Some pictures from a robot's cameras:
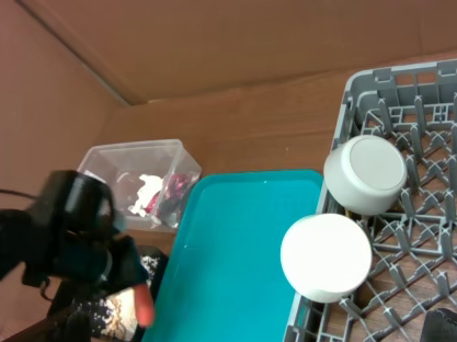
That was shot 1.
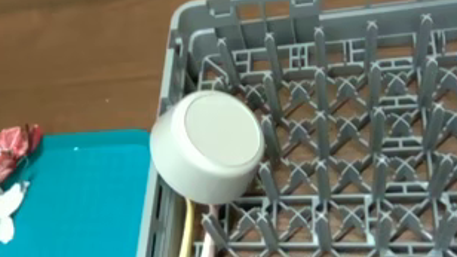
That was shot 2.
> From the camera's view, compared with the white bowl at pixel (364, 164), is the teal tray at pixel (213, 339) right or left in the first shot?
Left.
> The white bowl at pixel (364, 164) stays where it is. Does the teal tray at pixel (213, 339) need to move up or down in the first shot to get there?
Up.
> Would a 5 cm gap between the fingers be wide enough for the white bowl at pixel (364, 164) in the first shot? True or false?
False.
